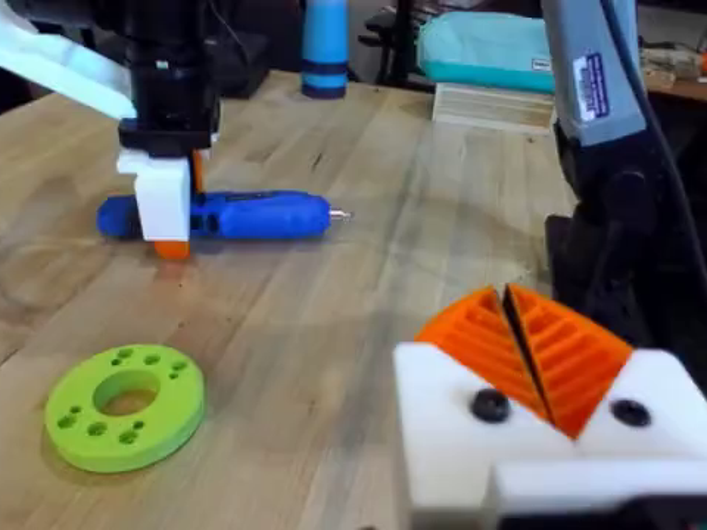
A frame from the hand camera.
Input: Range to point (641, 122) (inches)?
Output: 14.7 inches
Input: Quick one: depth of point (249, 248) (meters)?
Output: 0.502 meters
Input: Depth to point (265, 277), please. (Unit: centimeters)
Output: 46.6 centimeters
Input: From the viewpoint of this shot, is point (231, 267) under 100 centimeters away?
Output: Yes
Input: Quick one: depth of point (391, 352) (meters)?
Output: 0.400 meters
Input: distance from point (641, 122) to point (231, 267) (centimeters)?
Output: 34.2 centimeters
